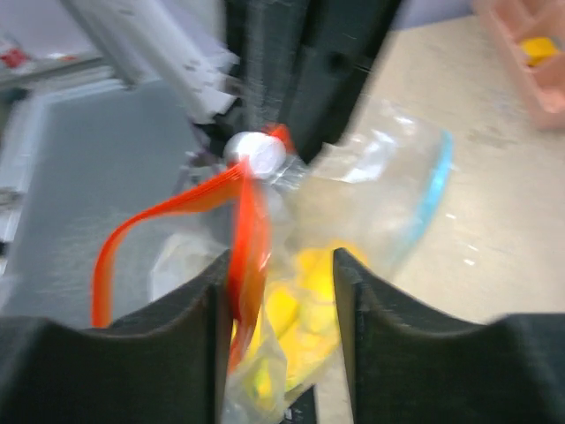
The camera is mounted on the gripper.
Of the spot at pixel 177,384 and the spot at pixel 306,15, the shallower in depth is the spot at pixel 177,384.
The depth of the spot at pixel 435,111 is 23.1 inches.
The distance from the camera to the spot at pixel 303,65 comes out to 5.5 inches.
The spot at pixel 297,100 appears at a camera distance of 5.6 inches.
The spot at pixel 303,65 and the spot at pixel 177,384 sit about 4.8 inches from each other.
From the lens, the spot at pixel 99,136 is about 28.0 inches away.
